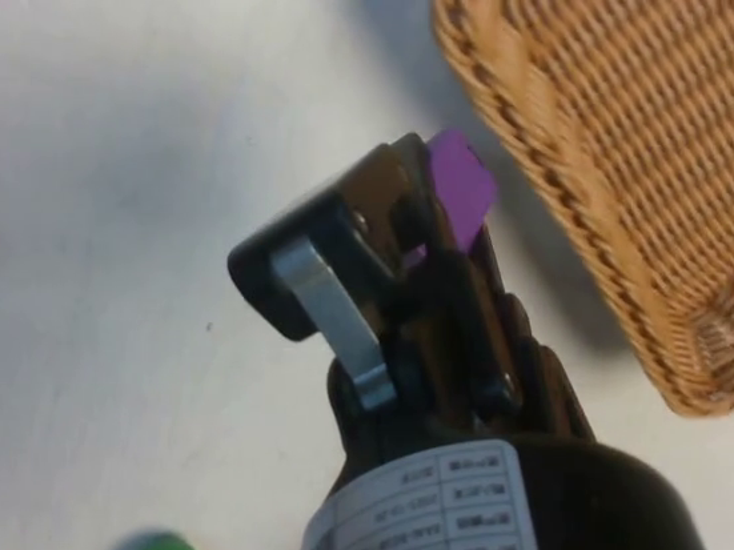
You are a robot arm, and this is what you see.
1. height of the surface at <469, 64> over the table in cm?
5.7 cm.
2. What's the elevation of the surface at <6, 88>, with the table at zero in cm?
0.0 cm.
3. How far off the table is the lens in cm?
34.0 cm.
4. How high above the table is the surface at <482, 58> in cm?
5.8 cm.
